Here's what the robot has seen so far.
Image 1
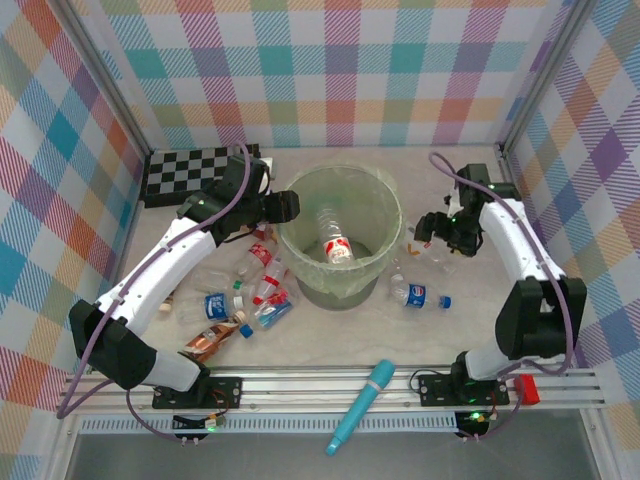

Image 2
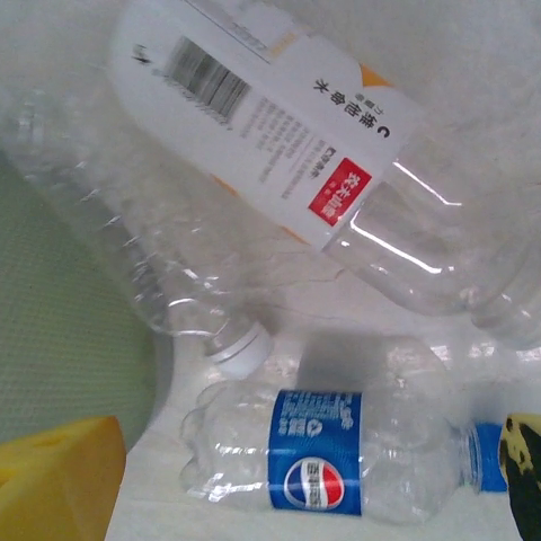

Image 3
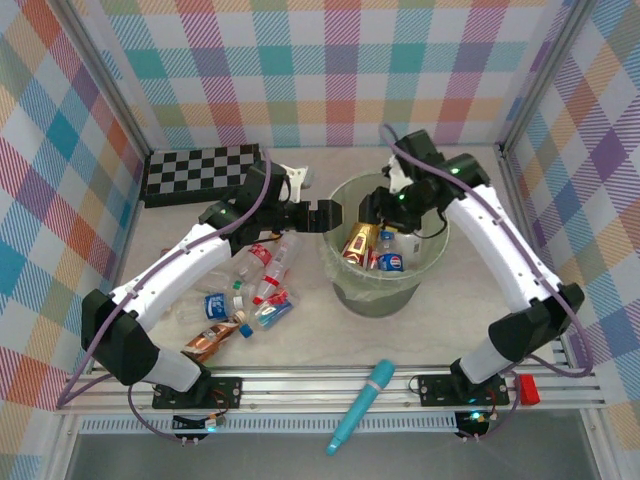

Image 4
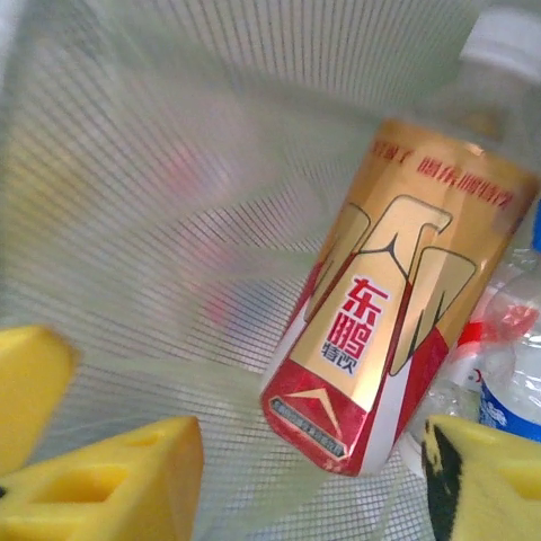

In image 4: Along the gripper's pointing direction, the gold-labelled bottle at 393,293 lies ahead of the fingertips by 7 centimeters.
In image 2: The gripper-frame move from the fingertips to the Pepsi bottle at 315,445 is 0 centimeters right, 8 centimeters down and 7 centimeters forward.
